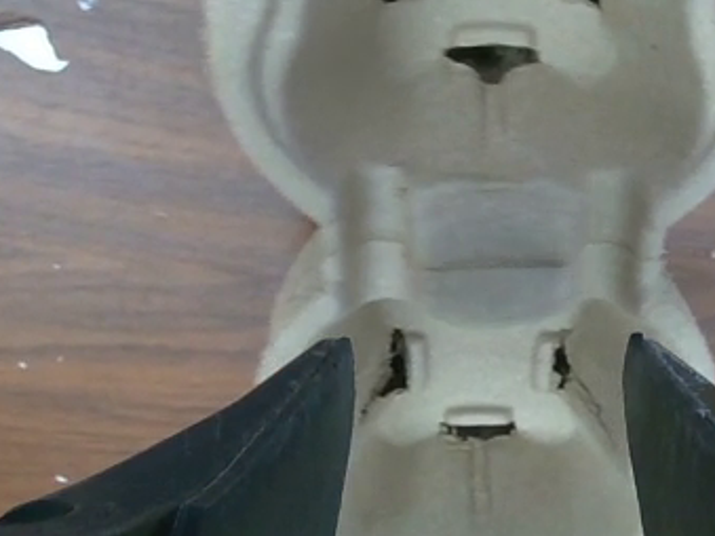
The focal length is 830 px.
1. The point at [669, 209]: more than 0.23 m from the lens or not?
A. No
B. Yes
A
